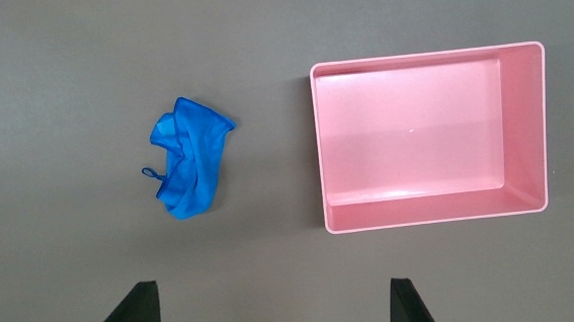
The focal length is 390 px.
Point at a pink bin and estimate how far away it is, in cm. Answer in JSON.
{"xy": [430, 137], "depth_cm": 63.7}
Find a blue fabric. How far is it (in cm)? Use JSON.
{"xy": [191, 132], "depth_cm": 60.9}
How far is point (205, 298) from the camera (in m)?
0.679
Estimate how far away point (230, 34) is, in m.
0.619
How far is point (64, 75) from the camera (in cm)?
62.6
